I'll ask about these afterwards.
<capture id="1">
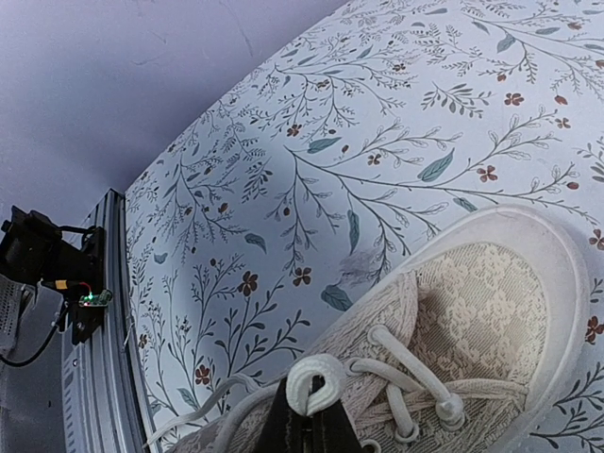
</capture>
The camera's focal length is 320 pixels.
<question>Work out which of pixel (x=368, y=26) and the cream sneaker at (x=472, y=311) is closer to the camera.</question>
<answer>the cream sneaker at (x=472, y=311)</answer>
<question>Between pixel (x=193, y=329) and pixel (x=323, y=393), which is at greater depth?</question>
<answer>pixel (x=193, y=329)</answer>
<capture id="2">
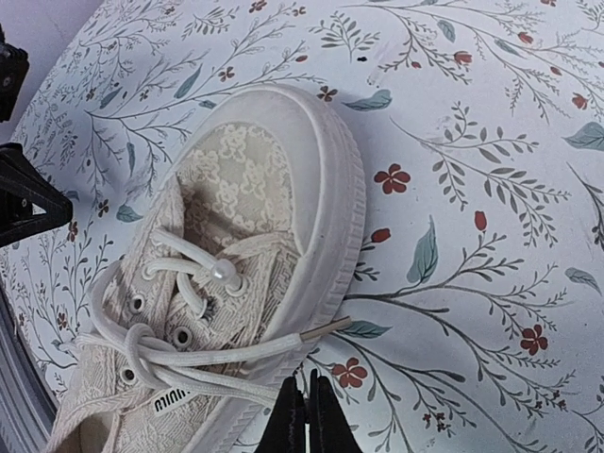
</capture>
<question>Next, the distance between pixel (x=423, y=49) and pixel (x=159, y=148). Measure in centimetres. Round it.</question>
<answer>19 cm</answer>
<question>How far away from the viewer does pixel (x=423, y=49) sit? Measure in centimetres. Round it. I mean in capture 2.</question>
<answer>17 cm</answer>
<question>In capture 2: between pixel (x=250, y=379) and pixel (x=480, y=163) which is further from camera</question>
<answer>pixel (x=480, y=163)</answer>
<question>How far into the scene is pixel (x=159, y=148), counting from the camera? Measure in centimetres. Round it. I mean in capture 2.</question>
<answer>21 cm</answer>
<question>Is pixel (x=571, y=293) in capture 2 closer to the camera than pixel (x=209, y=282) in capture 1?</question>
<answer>yes</answer>
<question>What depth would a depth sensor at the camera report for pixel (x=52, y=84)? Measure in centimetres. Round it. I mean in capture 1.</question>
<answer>39 cm</answer>
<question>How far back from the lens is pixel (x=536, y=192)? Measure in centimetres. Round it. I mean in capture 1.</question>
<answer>16 cm</answer>
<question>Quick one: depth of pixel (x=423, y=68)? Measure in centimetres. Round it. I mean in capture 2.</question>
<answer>17 cm</answer>
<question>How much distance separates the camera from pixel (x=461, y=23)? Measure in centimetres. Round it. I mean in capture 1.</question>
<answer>28 cm</answer>
